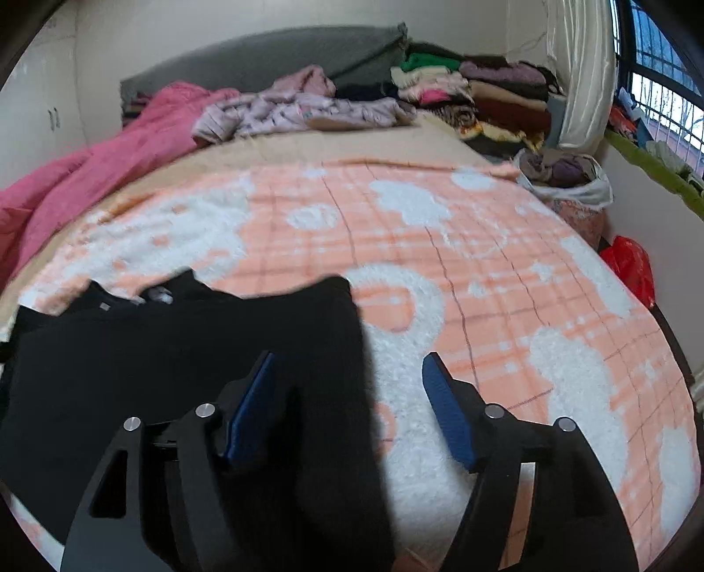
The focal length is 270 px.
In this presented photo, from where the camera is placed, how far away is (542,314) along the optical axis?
0.187m

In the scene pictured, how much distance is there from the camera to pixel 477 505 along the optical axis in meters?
0.038

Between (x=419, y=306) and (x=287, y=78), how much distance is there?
5.417 feet

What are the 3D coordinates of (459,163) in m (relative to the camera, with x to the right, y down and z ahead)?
(0.219, -0.251, 0.469)

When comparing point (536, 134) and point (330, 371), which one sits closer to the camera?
point (330, 371)

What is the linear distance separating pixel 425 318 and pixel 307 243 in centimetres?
13.8

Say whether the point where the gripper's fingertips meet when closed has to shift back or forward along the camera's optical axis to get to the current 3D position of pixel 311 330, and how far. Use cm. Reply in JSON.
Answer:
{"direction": "forward", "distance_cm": 3.1}

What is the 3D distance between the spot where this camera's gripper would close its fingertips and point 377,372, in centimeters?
3.6

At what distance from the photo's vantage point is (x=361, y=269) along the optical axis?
0.759ft

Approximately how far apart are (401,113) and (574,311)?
2.469 feet

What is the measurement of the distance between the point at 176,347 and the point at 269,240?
152 mm

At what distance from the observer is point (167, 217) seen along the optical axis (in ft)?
1.039

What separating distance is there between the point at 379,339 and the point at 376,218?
0.539ft

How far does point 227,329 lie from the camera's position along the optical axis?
0.163 m

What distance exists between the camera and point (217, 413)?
0.218ft

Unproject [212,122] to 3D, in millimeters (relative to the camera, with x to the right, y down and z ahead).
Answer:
(-435, -527, 651)

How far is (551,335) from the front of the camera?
0.558 feet

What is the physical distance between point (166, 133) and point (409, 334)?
953 mm

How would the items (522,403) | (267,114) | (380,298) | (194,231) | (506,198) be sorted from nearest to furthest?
(522,403) < (380,298) < (194,231) < (506,198) < (267,114)

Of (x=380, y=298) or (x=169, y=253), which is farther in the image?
(x=169, y=253)

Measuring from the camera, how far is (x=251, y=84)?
1.294 metres

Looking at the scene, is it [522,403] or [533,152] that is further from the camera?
[533,152]

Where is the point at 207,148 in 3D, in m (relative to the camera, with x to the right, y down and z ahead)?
(-0.446, -0.439, 0.674)

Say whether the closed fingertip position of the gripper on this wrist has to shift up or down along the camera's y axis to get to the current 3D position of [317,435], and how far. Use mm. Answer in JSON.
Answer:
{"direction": "down", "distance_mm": 33}

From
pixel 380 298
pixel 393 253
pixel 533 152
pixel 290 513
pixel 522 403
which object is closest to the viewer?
pixel 290 513

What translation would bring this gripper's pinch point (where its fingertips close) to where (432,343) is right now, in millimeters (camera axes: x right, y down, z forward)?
(54, 0, 44)

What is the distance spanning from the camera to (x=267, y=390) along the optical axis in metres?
0.095
